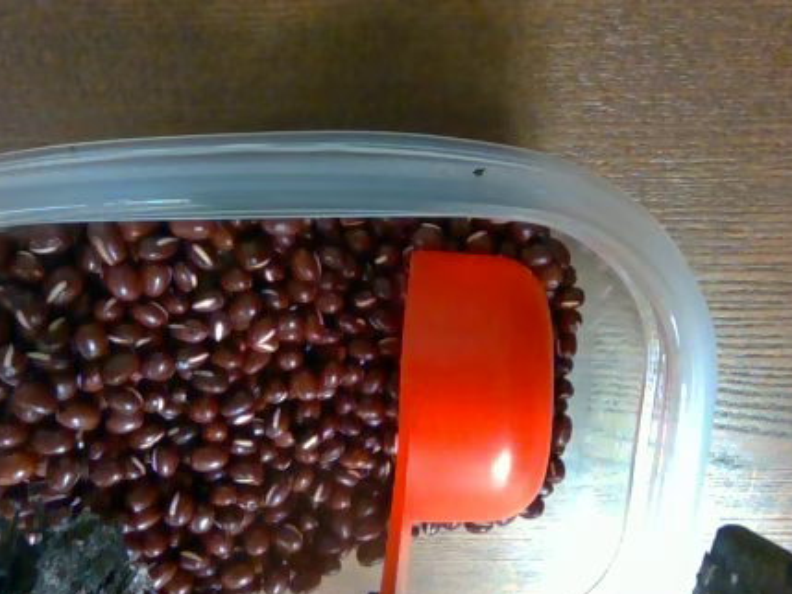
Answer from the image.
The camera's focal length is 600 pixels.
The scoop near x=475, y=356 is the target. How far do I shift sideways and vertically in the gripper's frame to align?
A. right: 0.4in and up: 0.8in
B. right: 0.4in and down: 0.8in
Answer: A
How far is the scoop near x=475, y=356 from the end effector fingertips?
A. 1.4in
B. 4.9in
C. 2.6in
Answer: A
